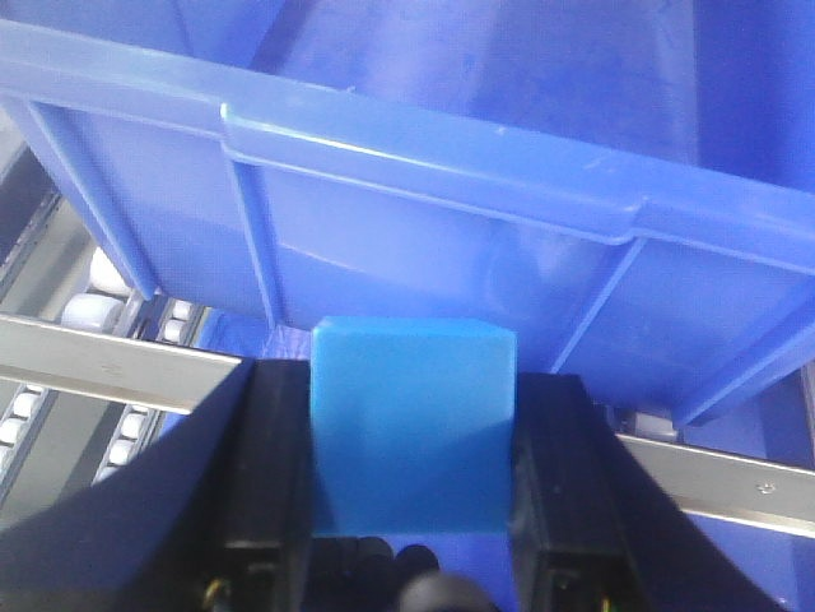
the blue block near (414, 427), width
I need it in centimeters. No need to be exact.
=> 3 centimeters
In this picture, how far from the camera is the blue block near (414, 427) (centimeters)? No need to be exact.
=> 10 centimeters
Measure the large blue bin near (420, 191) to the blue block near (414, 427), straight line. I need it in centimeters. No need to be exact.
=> 9 centimeters
